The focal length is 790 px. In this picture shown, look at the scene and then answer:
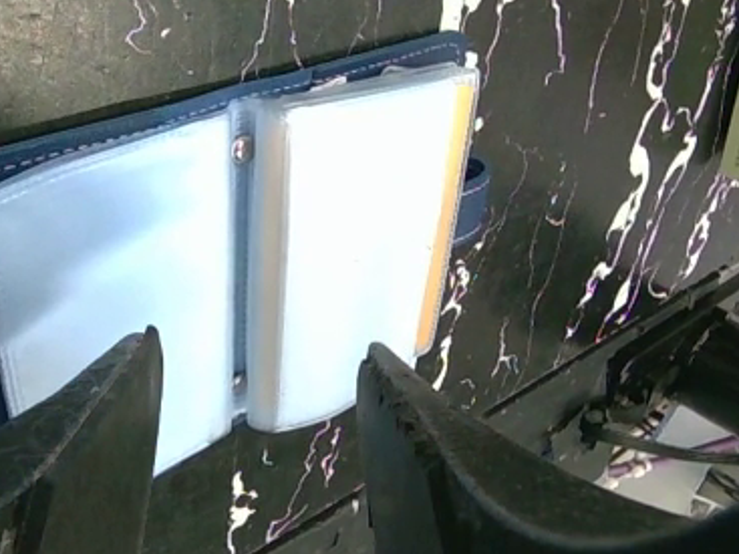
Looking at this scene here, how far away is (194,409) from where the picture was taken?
20.2cm

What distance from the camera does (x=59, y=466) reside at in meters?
0.08

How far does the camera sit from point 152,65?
0.16 m

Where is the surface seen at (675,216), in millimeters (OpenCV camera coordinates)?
(153, -31, 420)

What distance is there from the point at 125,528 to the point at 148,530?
12.4cm

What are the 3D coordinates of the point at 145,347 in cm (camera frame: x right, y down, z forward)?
(-4.0, 1.3, 13.7)

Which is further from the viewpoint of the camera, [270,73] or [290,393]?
[290,393]

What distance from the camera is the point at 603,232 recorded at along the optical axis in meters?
0.36

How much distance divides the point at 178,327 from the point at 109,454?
8.5cm

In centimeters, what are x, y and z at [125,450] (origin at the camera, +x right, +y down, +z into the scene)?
(-3.6, 2.5, 11.3)

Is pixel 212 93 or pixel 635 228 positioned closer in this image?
pixel 212 93

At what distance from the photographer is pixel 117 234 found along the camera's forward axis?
0.16 meters

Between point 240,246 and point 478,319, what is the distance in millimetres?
148

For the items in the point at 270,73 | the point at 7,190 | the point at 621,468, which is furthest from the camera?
the point at 621,468

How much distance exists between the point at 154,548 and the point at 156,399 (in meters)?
0.11

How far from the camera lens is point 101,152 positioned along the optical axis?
5.81 inches

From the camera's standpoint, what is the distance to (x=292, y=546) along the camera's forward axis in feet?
0.98

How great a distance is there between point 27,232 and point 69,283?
1.6 cm

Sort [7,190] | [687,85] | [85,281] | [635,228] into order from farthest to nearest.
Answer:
[635,228]
[687,85]
[85,281]
[7,190]

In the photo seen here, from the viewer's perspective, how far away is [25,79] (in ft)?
0.46

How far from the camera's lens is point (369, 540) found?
1.126 ft

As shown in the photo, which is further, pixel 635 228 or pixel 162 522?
pixel 635 228

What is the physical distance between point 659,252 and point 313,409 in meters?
0.26
